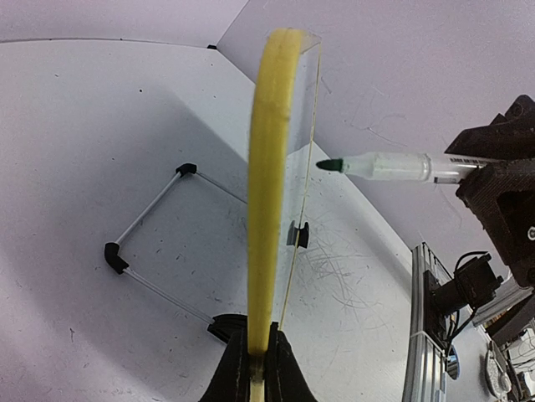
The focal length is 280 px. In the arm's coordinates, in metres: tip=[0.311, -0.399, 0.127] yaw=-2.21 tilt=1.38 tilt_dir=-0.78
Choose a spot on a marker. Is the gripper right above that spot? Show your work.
Marker: at (440, 169)
Spot straight below the gripper: (156, 384)
Offset right in the image ≈ 0.012 m
Offset up in the image ≈ 0.025 m
Image right, in the arm's axes = (cos(yaw), sin(yaw)) = (cos(-2.21), sin(-2.21)) = (-0.597, -0.803)
Image up, in the arm's axes = (-sin(yaw), cos(yaw)) = (0.803, -0.597)
Move = offset right × image right + offset up × image up = 0.012 × (-0.597, -0.803) + 0.025 × (0.803, -0.597) = (0.013, -0.025) m
New position = tip + move = (0.311, -0.399) + (0.013, -0.025) = (0.324, -0.424) m
Distance to move = √(0.013² + (-0.025)²) = 0.028 m
Lined up (within 0.02 m)? 0.028 ≥ 0.02, so no
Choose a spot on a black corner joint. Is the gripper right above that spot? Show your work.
Black corner joint: at (118, 264)
Spot straight below the gripper: (156, 384)
Offset right in the image ≈ -0.052 m
Offset up in the image ≈ 0.076 m
Image right, in the arm's axes = (cos(yaw), sin(yaw)) = (cos(-2.21), sin(-2.21)) = (-0.597, -0.803)
Image up, in the arm's axes = (-sin(yaw), cos(yaw)) = (0.803, -0.597)
Move = offset right × image right + offset up × image up = -0.052 × (-0.597, -0.803) + 0.076 × (0.803, -0.597) = (0.092, -0.004) m
New position = tip + move = (0.311, -0.399) + (0.092, -0.004) = (0.403, -0.403) m
Distance to move = √(0.092² + (-0.004)²) = 0.092 m
Lined up (within 0.02 m)? 0.092 ≥ 0.02, so no
